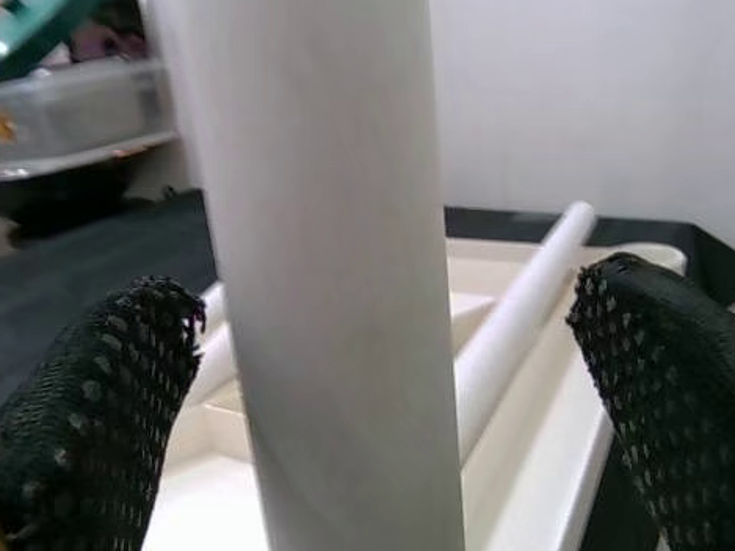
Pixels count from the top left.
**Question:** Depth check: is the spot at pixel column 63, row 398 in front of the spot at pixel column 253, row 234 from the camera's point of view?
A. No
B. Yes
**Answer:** B

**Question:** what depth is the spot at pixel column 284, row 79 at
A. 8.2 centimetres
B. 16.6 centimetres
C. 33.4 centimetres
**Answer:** A

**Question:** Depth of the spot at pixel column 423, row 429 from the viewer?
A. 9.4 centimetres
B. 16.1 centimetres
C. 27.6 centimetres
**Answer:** A

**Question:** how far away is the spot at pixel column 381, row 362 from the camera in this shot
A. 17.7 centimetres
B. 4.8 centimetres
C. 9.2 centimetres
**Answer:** C

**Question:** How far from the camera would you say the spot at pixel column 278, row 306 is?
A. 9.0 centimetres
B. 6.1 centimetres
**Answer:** A

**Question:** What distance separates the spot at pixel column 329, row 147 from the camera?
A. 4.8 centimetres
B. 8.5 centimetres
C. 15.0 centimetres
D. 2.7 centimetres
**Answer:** B

